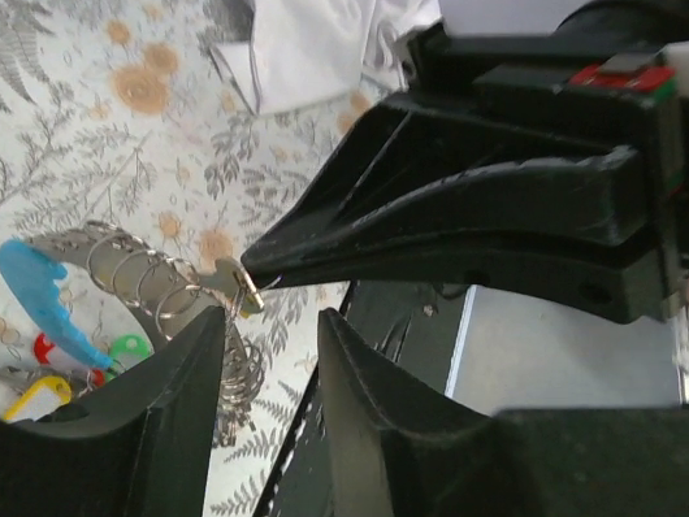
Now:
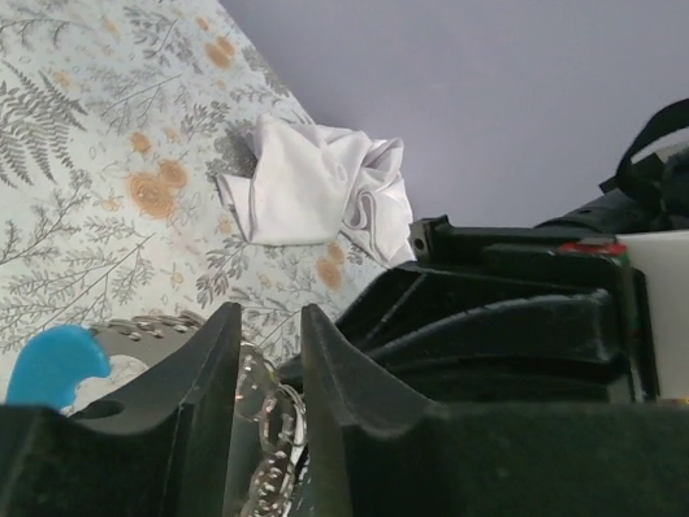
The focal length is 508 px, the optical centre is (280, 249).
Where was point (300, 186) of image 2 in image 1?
[307, 37]
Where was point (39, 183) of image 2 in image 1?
[19, 109]
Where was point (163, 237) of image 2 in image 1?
[160, 133]
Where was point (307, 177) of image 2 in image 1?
[313, 25]
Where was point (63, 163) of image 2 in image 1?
[38, 79]
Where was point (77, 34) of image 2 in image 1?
out of view
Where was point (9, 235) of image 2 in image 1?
[2, 172]
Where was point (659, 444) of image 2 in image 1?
on the gripper
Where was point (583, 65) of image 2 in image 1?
out of view
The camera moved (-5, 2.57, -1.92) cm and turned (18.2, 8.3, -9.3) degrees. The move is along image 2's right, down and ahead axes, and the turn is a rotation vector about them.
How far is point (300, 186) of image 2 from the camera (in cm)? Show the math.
Same point in image 1: (307, 37)
Lens distortion: small
Without the rotation = (307, 37) rotated by (-18.2, -8.3, 9.3) degrees = (253, 210)
Parallax in x = 253 - 300 = -47 px
Pixels from centre = 253 - 280 = -27 px
Depth = (focal length * move right - pixels from centre * move ahead) / parallax = (508 * (-5) - (-27) * (-1.92)) / (-47) = (-2540 - 51.84) / (-47) = -2591.84 / (-47) = 55.1 cm
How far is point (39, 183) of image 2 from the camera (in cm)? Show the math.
Same point in image 1: (19, 109)
Lens distortion: small
Without the rotation = (19, 109) rotated by (-18.2, -8.3, 9.3) degrees = (-51, 221)
Parallax in x = -51 - 39 = -90 px
Pixels from centre = -51 - 280 = -331 px
Depth = (focal length * move right - pixels from centre * move ahead) / parallax = (508 * (-5) - (-331) * (-1.92)) / (-90) = (-2540 - 635.52) / (-90) = -3175.52 / (-90) = 35.3 cm
